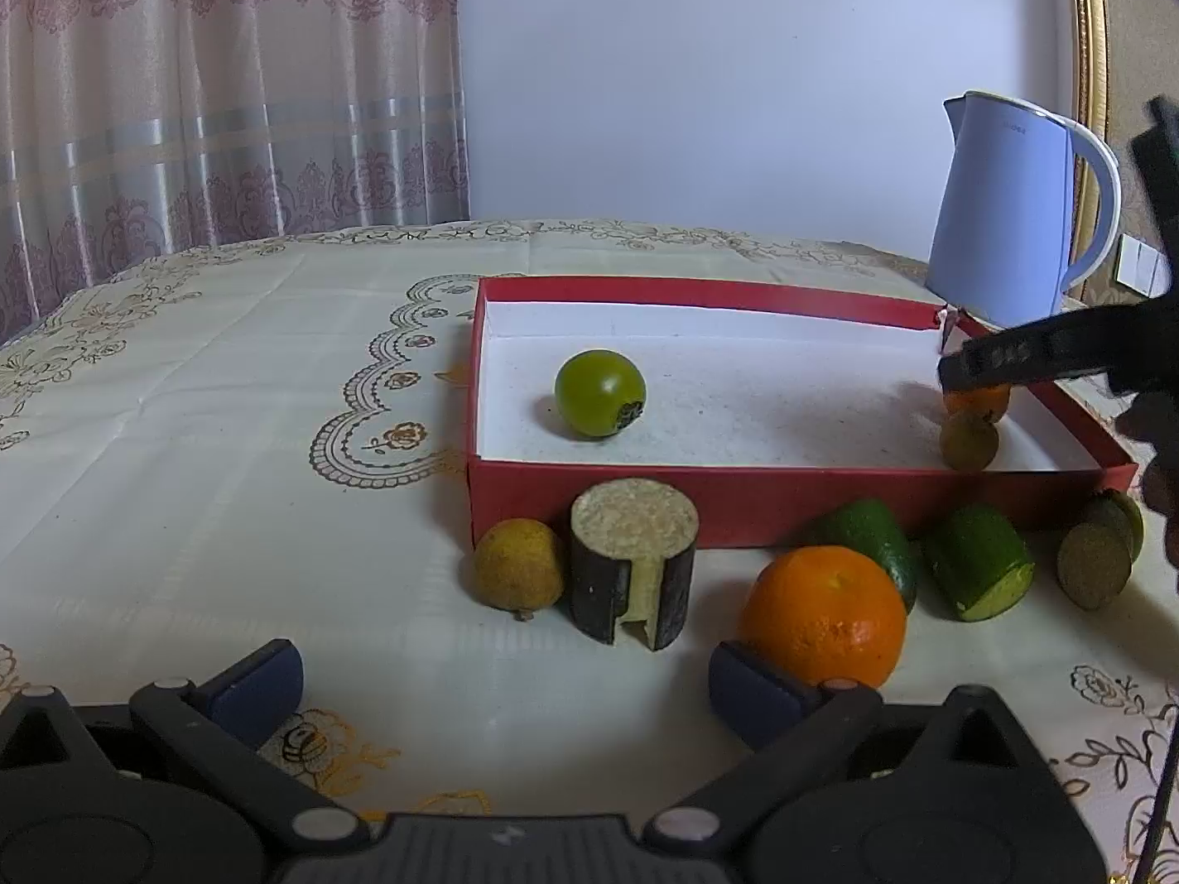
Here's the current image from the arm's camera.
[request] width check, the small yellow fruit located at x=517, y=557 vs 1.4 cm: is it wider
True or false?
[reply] True.
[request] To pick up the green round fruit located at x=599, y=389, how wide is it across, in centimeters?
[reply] 3.5
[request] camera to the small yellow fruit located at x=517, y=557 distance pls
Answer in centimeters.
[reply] 16.8
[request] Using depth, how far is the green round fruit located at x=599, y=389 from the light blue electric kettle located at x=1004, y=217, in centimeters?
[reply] 51.6
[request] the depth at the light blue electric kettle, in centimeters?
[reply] 39.6
